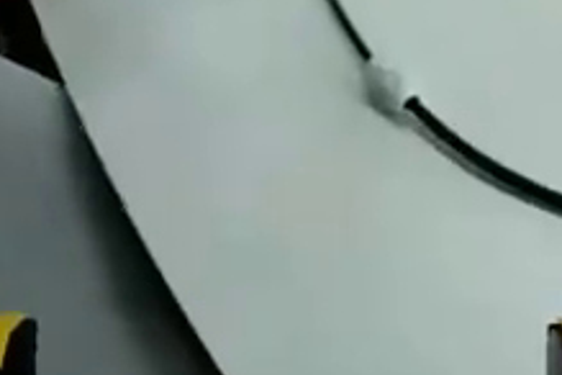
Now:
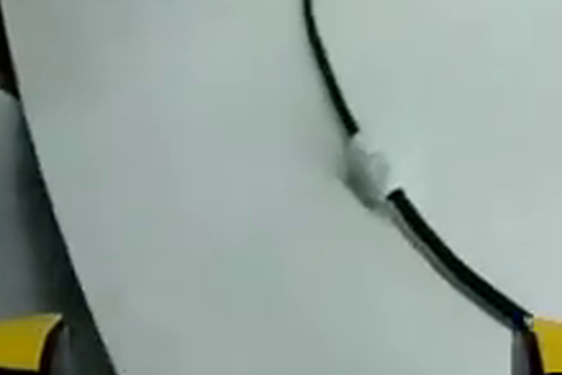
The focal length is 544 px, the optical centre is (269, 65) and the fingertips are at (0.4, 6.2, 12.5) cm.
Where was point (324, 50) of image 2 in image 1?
[340, 5]
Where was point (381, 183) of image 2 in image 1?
[397, 94]
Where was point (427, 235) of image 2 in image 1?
[445, 134]
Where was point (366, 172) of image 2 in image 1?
[383, 87]
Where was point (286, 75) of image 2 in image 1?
[307, 29]
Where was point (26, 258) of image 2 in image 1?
[84, 225]
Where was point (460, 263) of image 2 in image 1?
[476, 153]
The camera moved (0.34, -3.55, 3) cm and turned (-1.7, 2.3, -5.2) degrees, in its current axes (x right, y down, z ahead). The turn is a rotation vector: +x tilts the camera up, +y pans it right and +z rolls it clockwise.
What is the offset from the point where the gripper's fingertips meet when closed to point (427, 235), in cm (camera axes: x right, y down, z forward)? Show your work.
Same point in image 1: (445, 134)
Lens distortion: significant, but it mostly cancels in the depth
With the camera's turn undone = (445, 134) rotated by (1.7, -2.3, 5.2) degrees = (414, 131)
Shift in y = 131 - 235 = -104 px
Pixels from centre = 131 - 65 = 66 px
Depth = (focal length * move down - pixels from centre * move ahead) / shift = (544 * (-3.55) - 66 * 3) / (-104) = (-1931.2 - 198) / (-104) = -2129.2 / (-104) = 20.5 cm
Right of the camera ≈ 6.3 cm
Down from the camera ≈ 6.8 cm
Offset = (right, down, depth) - fingertips = (6.3, 6.8, 20.5) - (0.4, 6.2, 12.5) = (5.9, 0.6, 8.0) cm
Between the fingers? no
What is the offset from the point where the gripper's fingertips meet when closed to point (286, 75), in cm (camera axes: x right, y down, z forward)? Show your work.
Same point in image 1: (307, 29)
Lens distortion: small
With the camera's turn undone = (307, 29) rotated by (1.7, -2.3, 5.2) degrees = (289, 15)
Shift in y = 15 - 75 = -60 px
Pixels from centre = 15 - 65 = -50 px
Depth = (focal length * move down - pixels from centre * move ahead) / shift = (544 * (-3.55) - (-50) * 3) / (-60) = (-1931.2 - (-150)) / (-60) = -1781.2 / (-60) = 29.7 cm
Right of the camera = (x - centre x) * depth / focal length = (286 - 269) * 29.7 / 544 = 0.9 cm
Down from the camera = (y - centre y) * depth / focal length = (75 - 65) * 29.7 / 544 = 0.5 cm
Offset = (right, down, depth) - fingertips = (0.9, 0.5, 29.7) - (0.4, 6.2, 12.5) = (0.5, -5.7, 17.2) cm
Between the fingers? no
